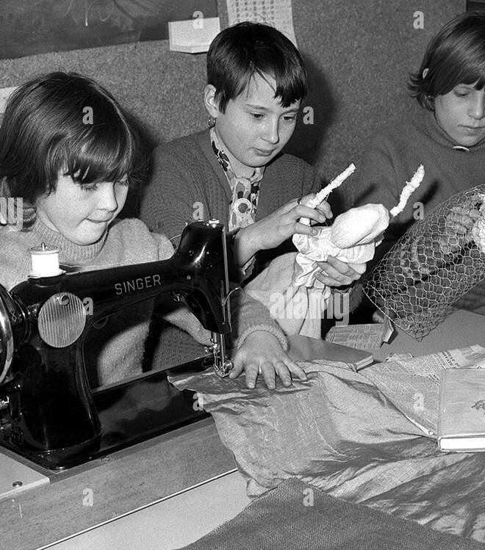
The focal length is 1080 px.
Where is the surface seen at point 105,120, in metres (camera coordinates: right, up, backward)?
(-0.19, 0.21, -1.51)

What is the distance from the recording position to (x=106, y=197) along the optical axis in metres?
1.52

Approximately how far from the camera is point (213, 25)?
2.39m

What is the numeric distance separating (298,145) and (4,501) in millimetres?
1666

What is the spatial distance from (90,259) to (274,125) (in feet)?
1.40

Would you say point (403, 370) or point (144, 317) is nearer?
point (403, 370)

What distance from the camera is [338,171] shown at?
2.76 meters

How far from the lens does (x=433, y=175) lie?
216 centimetres

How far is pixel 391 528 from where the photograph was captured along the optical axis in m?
1.13

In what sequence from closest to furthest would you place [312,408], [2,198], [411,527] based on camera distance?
1. [411,527]
2. [312,408]
3. [2,198]

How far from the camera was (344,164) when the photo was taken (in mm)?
2758

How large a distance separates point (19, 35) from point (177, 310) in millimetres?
688

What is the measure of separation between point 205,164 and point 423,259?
0.50 m

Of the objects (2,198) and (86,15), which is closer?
(2,198)

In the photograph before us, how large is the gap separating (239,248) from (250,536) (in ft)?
2.15

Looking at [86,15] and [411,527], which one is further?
[86,15]

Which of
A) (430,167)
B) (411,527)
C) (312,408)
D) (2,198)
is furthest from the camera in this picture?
(430,167)

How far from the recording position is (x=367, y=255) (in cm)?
155

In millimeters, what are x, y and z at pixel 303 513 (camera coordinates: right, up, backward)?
(67, -260, -1168)

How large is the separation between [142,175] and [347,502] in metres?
1.01

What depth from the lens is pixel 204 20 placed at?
2377mm

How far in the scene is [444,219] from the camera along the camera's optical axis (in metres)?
1.68

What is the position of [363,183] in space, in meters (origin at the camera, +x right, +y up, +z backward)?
(0.24, 0.18, -2.18)
